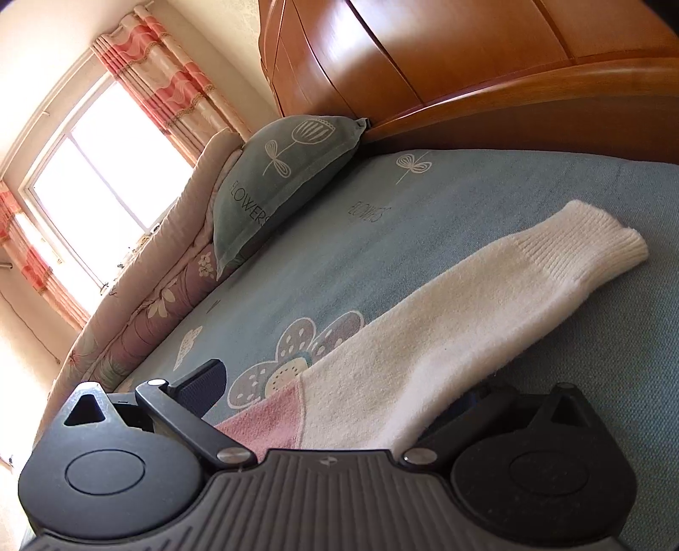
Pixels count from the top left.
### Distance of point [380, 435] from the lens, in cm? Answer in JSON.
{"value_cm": 12.3}

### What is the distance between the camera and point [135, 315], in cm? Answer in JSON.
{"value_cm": 80.5}

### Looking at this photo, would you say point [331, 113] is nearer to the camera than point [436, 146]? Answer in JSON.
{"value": false}

